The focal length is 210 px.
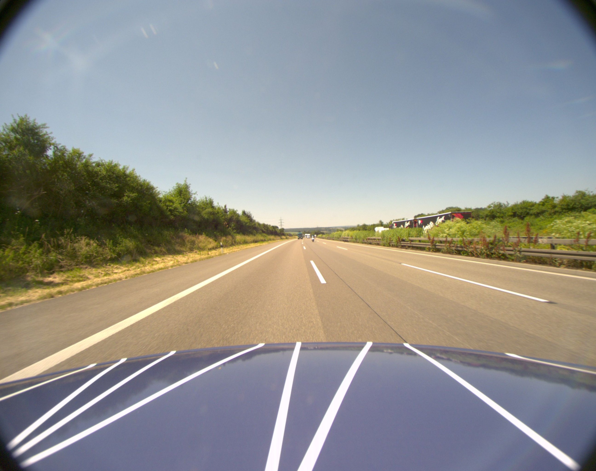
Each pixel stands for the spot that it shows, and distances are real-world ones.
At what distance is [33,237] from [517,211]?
178 feet

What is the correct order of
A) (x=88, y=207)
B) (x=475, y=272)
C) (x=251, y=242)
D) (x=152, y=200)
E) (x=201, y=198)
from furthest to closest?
(x=251, y=242), (x=201, y=198), (x=152, y=200), (x=88, y=207), (x=475, y=272)

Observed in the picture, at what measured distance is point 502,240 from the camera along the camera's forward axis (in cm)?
1018

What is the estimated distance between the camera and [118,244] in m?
12.4

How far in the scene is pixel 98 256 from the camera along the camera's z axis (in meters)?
10.8

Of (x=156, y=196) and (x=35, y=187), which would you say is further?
(x=156, y=196)

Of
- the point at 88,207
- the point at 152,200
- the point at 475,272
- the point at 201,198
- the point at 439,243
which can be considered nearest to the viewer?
the point at 475,272

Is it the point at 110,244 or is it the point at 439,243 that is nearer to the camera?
the point at 110,244

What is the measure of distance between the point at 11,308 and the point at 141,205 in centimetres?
1443

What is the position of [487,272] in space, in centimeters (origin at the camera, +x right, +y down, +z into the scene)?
(769, 143, 853)

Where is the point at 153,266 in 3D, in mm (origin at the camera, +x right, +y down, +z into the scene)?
(-8875, 1730, 12746)

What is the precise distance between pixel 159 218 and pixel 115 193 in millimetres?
5226

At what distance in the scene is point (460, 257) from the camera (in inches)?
500

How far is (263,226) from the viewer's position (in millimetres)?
78391

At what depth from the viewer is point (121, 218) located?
664 inches

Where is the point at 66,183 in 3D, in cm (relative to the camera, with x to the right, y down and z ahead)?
(-1414, -332, 1270)

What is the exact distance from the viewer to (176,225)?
23.6m

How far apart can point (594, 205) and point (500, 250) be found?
31.1 metres

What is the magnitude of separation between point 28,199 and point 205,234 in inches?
684

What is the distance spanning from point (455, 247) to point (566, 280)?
649 cm

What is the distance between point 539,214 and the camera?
31.7 meters

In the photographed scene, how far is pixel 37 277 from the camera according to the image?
805 centimetres

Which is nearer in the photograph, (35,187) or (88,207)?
(35,187)
